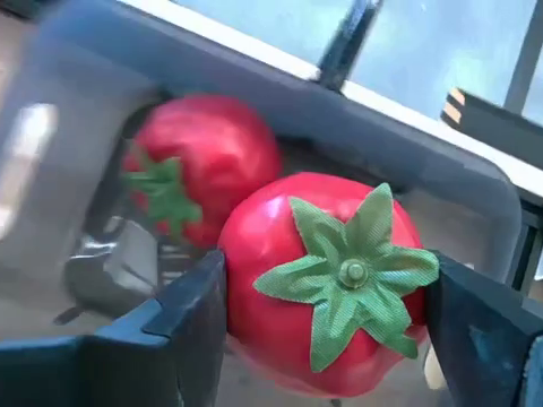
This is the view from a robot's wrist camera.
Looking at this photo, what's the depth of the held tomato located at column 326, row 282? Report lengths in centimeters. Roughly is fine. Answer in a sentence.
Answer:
I'd estimate 10cm.
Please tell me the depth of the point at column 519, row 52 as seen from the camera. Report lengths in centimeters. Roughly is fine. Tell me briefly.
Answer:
Close to 122cm.
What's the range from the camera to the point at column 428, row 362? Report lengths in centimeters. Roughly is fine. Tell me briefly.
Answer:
Close to 22cm.
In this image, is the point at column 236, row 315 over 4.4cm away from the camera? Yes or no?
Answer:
yes
